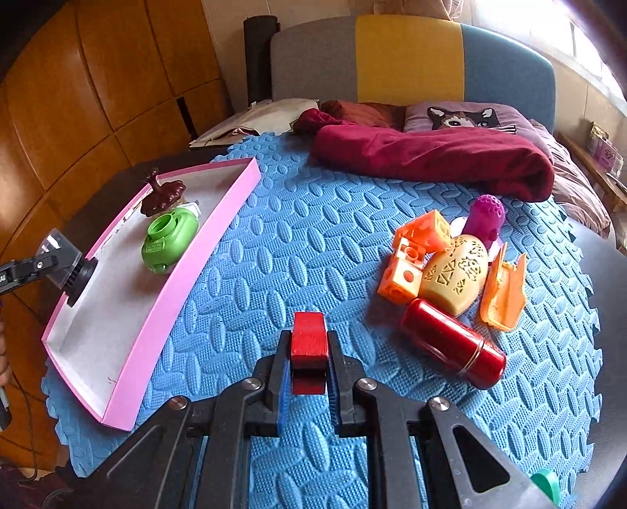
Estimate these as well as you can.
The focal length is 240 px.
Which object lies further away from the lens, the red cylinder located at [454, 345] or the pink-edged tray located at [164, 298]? the pink-edged tray
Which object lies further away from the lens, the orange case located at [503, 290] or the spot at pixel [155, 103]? the spot at pixel [155, 103]
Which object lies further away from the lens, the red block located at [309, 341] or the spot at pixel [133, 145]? the spot at pixel [133, 145]
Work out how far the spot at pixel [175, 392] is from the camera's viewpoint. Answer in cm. 13.2 cm
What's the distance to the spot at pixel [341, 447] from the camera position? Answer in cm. 10.4 cm
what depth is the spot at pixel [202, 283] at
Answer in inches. 7.4 in
